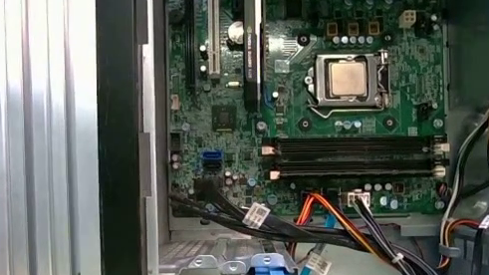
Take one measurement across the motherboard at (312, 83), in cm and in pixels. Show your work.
Real size ≈ 24.2 cm
Opposite edges: (169, 83), (443, 83)
Apparent size = 443 − 169 = 274 px
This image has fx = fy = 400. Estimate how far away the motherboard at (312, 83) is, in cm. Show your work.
Depth = focal length × real size / apparent size = 400 × 24.2 / 274 = 35.3 cm
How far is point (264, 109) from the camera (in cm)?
34.6
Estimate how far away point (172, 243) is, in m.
0.334
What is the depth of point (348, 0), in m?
0.340
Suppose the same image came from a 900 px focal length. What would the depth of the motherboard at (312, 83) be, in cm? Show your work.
Depth = focal length × real size / apparent size = 900 × 24.2 / 274 = 79.5 cm
